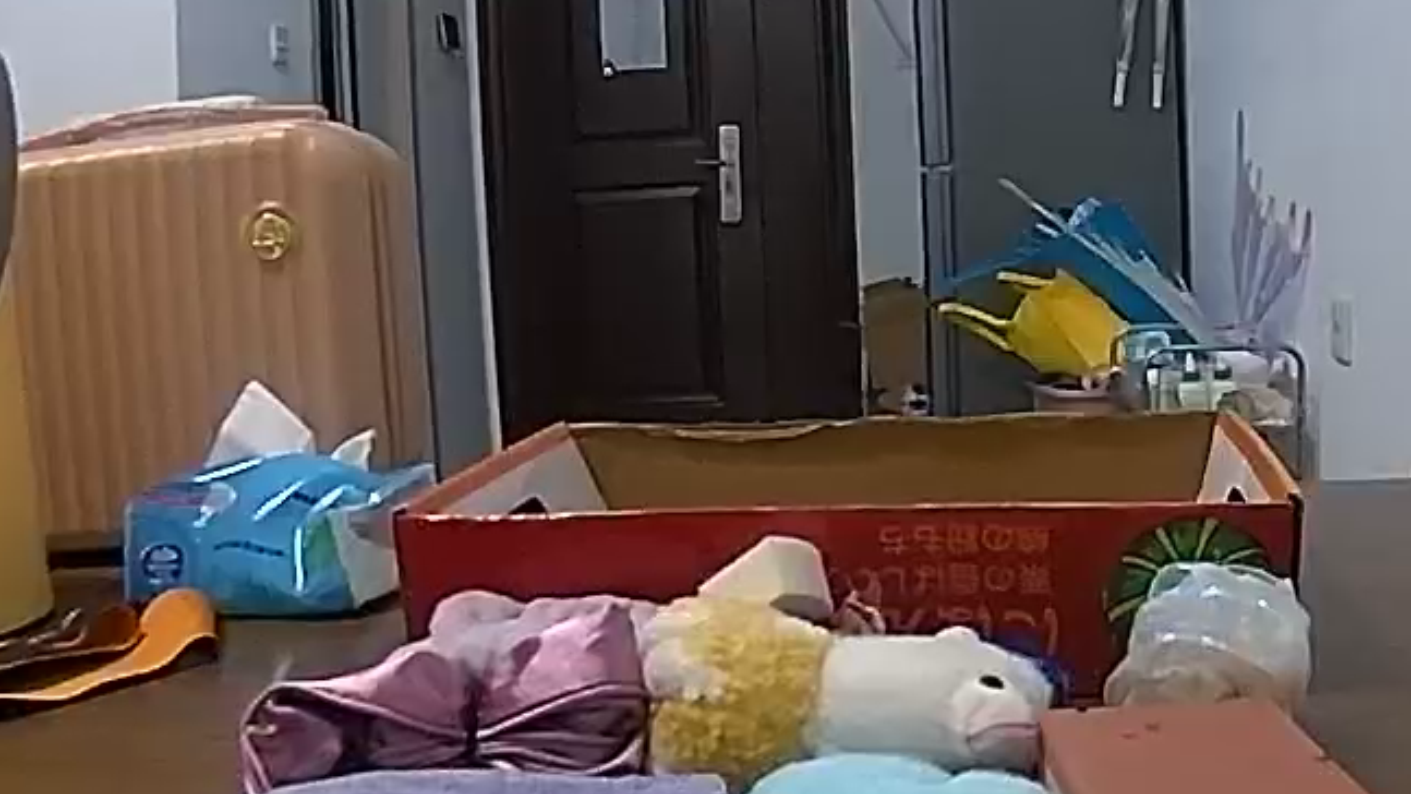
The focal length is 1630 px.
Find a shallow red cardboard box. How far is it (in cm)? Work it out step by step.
Location: (1030, 524)
Endpoints: (400, 564), (1298, 551)
Size in the image = √((1298 - 400)² + (564 - 551)²) = 898 px
Real size ≈ 32.5 cm
Depth = focal length · real size / size in the image = 1630 · 32.5 / 898 = 59.0 cm
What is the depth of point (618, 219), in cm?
510.3
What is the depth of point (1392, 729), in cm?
52.4
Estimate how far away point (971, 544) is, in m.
0.565
